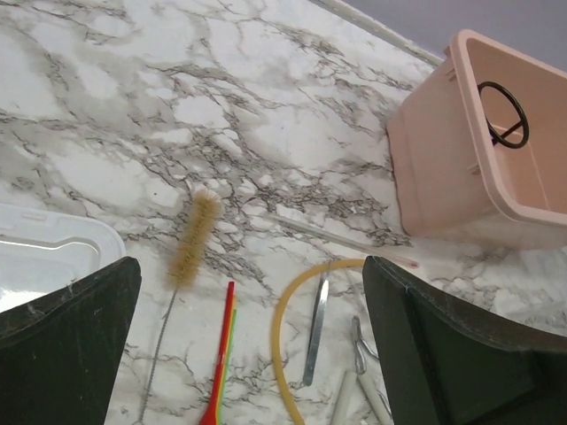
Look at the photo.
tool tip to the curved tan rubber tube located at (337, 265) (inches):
10.8
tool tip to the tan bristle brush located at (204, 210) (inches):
7.8
